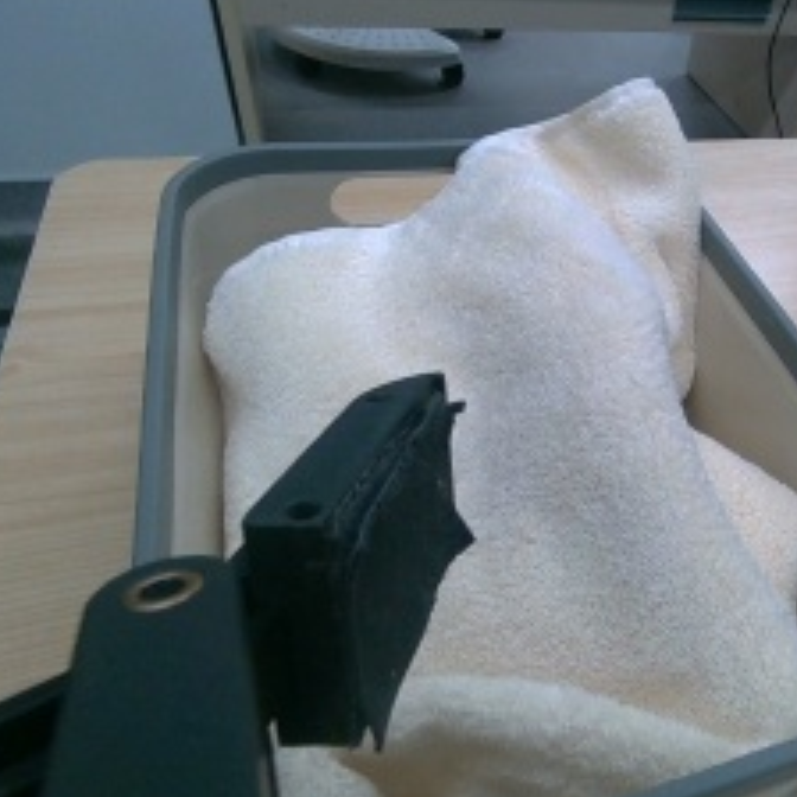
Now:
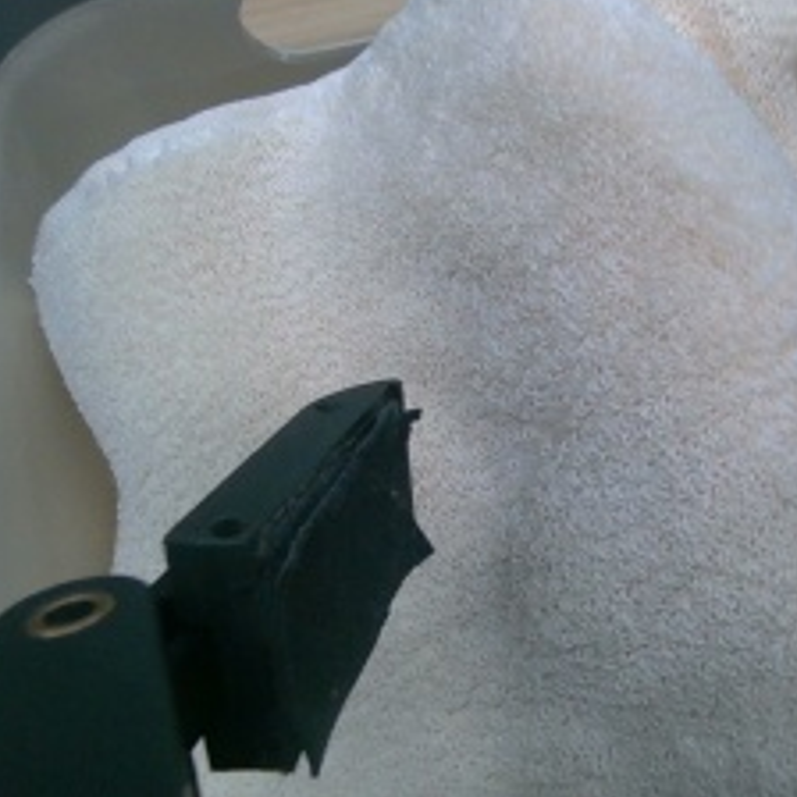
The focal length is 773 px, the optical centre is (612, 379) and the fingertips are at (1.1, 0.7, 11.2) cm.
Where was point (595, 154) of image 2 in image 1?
[549, 251]
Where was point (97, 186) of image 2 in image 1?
[265, 254]
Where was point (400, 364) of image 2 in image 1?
[434, 361]
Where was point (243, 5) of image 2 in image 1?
[335, 192]
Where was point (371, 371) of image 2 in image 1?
[417, 366]
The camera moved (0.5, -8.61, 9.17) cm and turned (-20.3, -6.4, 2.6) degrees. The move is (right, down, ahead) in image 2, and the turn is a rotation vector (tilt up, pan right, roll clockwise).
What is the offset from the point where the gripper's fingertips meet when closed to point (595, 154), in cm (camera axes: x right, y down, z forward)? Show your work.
In image 1: (549, 251)
Lens distortion: small
With the camera's turn undone = (549, 251) rotated by (20.3, 6.4, -2.6) degrees = (620, -60)
Parallax in y = -60 - 154 = -214 px
Pixels from centre = -60 - 379 = -439 px
Depth = (focal length · move down - pixels from centre · move ahead) / parallax = (773 · (-8.61) - (-439) · 9.17) / (-214) = (-6655.53 - (-4025.63)) / (-214) = -2629.9 / (-214) = 12.3 cm
Right of the camera = (x - centre x) · depth / focal length = (595 - 612) · 12.3 / 773 = -0.3 cm
Down from the camera = (y - centre y) · depth / focal length = (154 - 379) · 12.3 / 773 = -3.6 cm
Offset = (right, down, depth) - fingertips = (-0.3, -3.6, 12.3) - (1.1, 0.7, 11.2) = (-1.4, -4.3, 1.1) cm
Between the fingers? no
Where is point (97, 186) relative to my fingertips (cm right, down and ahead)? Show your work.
In image 1: (265, 254)
Lens distortion: small
With the camera's turn undone = (265, 254) rotated by (20.3, 6.4, -2.6) degrees = (317, -28)
Parallax in x = 317 - 97 = 220 px
Pixels from centre = 317 - 612 = -295 px
Depth = (focal length · move right - pixels from centre · move ahead) / parallax = (773 · 0.5 - (-295) · 9.17) / 220 = (386.5 - (-2705.15)) / 220 = 3091.65 / 220 = 14.1 cm
Right of the camera = (x - centre x) · depth / focal length = (97 - 612) · 14.1 / 773 = -9.4 cm
Down from the camera = (y - centre y) · depth / focal length = (186 - 379) · 14.1 / 773 = -3.5 cm
Offset = (right, down, depth) - fingertips = (-9.4, -3.5, 14.1) - (1.1, 0.7, 11.2) = (-10.5, -4.2, 2.9) cm
Between the fingers? no
